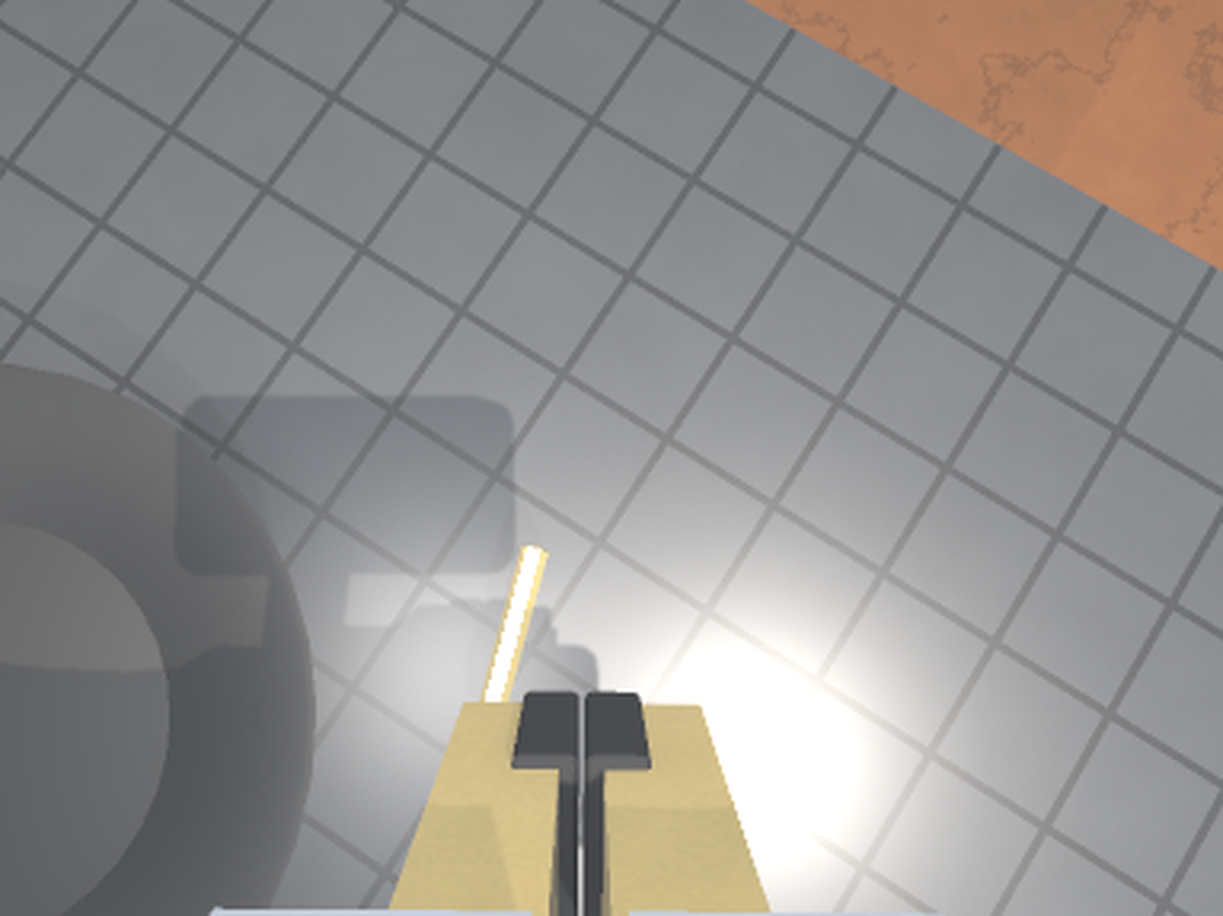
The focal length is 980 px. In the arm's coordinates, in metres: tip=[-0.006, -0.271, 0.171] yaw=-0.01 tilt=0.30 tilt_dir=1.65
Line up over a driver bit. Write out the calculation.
Driver bit: at (515, 623)
Where the gripper would land: (597, 717)
Gap right in the picture: about -0.023 m
Gap up in the picture: about 0.027 m
Picture right, in the arm's axes = (cos(yaw), sin(yaw)) = (cos(-0.01), sin(-0.01)) = (1.000, -0.010)
Picture up, in the arm's axes = (-sin(yaw), cos(yaw)) = (0.010, 1.000)
Move = gap right * picture right + gap up * picture up = -0.023 * (1.000, -0.010) + 0.027 * (0.010, 1.000) = (-0.023, 0.027) m
New position = tip + move = (-0.006, -0.271) + (-0.023, 0.027) = (-0.029, -0.244) m
Distance to move = sqrt((-0.023)^2 + 0.027^2) = 0.035 m
Lined up before the move (within 0.02 m)? 0.035 >= 0.02, so no
